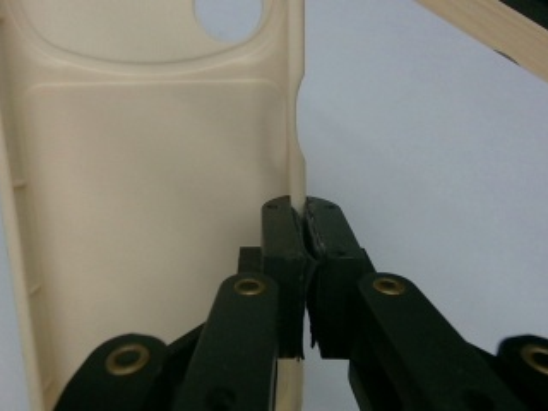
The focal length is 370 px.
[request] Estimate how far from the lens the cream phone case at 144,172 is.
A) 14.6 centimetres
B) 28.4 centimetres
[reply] A) 14.6 centimetres
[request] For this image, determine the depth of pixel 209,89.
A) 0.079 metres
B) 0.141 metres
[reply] B) 0.141 metres
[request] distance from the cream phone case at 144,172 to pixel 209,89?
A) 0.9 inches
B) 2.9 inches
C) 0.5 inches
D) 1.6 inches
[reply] D) 1.6 inches
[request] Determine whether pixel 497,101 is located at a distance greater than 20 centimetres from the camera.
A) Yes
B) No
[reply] A) Yes
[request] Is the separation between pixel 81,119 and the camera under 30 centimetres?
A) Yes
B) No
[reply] A) Yes
